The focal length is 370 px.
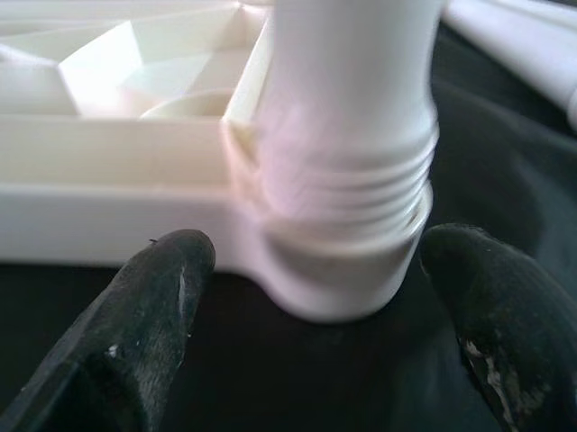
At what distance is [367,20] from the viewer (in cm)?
6.3

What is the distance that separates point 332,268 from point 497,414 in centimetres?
4.5

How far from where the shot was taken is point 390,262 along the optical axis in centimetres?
9.9

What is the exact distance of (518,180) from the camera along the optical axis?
16.3cm

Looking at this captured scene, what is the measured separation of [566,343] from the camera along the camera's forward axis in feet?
0.183

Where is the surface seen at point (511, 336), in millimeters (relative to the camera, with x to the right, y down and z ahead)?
(39, 22, 63)

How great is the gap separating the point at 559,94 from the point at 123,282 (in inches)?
9.92

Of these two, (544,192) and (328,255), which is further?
(544,192)

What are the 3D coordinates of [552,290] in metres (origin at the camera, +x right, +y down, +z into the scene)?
(0.046, 0.014, 0.063)

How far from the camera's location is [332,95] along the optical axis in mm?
72

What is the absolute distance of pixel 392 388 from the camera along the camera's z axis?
10.0 centimetres

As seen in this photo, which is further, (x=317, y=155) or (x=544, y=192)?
(x=544, y=192)

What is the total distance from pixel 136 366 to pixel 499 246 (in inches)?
2.90

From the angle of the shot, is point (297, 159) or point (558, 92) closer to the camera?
point (297, 159)

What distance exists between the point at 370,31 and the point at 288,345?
8.9 cm

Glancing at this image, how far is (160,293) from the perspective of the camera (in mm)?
69

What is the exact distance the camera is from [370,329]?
116 millimetres

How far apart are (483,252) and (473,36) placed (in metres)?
0.298

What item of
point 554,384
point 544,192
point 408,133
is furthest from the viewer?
point 544,192

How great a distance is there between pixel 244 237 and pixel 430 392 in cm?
6.6

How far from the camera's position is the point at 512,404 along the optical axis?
0.206 ft

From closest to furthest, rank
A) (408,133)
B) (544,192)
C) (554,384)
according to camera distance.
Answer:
(554,384) < (408,133) < (544,192)

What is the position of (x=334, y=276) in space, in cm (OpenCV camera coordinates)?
(1.3, 1.8, 9.8)
